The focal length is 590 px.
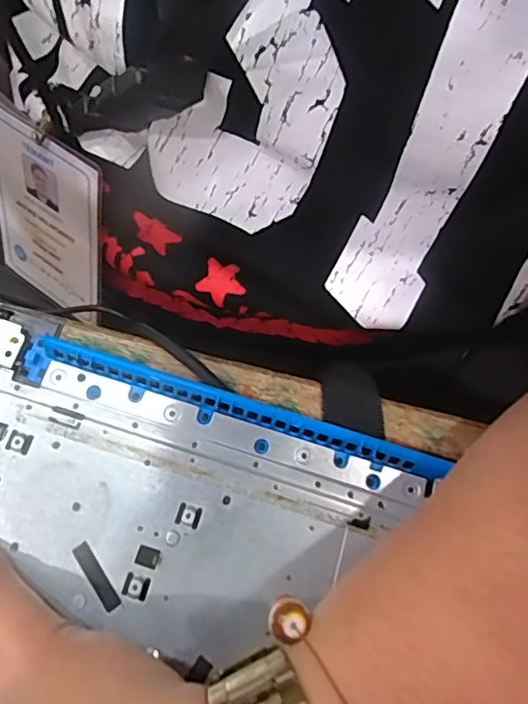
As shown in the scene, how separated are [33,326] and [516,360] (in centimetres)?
29.4

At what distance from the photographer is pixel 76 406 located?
0.769 feet

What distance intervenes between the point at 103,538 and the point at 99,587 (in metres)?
0.016

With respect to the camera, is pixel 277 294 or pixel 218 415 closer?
pixel 218 415

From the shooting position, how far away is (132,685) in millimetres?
153

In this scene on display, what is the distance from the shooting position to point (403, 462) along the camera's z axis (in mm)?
234

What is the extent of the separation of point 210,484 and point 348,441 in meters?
0.056

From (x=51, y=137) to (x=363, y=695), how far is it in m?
0.286

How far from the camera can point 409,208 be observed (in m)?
0.263

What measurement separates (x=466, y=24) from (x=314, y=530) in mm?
180

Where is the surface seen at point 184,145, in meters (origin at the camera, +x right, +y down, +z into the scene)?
(-0.038, -0.098, 0.269)

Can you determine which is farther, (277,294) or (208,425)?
(277,294)

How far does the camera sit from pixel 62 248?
360 mm

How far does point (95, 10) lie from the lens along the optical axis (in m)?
0.211

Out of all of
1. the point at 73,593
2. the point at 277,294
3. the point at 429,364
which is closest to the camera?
the point at 73,593

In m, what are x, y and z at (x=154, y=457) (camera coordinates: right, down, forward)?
(-0.042, 0.040, 0.230)

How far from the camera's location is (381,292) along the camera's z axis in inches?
11.02

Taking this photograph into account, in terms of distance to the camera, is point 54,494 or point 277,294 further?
point 277,294

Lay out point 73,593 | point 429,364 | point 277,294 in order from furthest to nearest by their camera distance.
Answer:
point 429,364
point 277,294
point 73,593

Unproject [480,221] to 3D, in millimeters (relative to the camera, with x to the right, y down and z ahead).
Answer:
(91, -55, 242)

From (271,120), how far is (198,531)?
16.5 centimetres

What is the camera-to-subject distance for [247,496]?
228 mm

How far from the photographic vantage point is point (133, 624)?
0.705 feet
